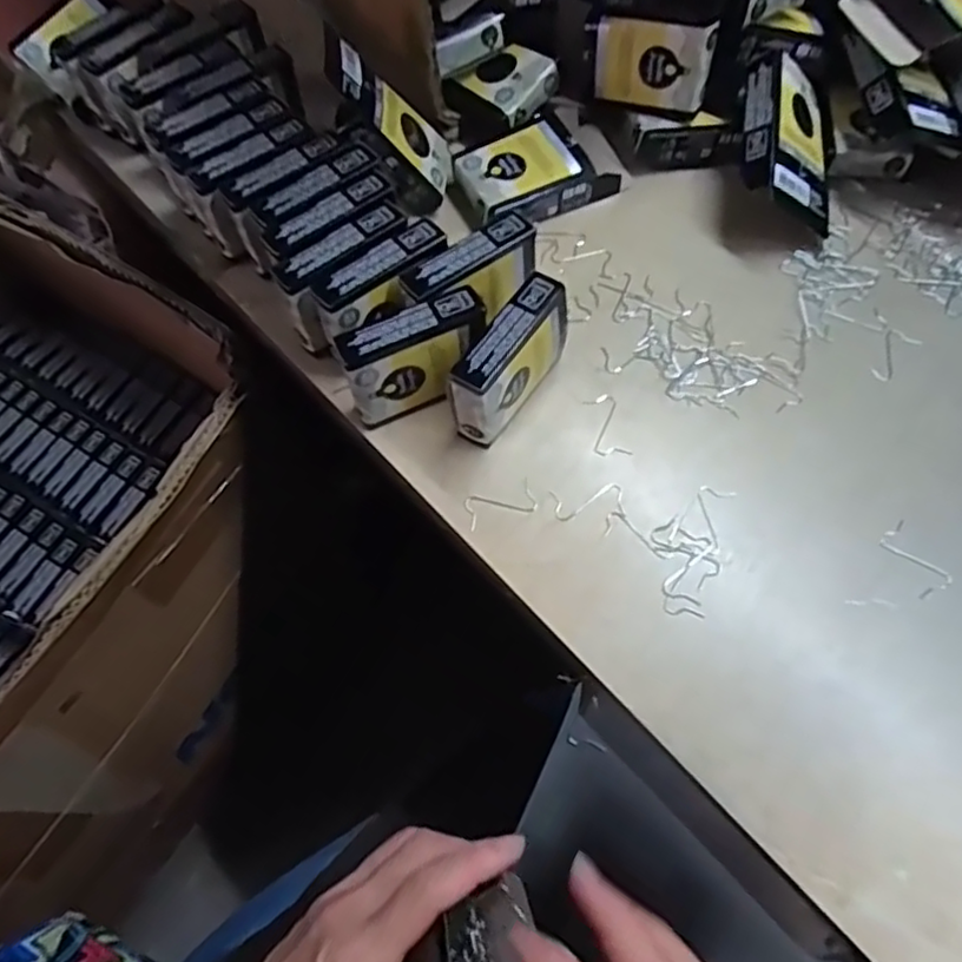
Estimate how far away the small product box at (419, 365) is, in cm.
36.0
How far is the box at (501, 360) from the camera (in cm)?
35.6
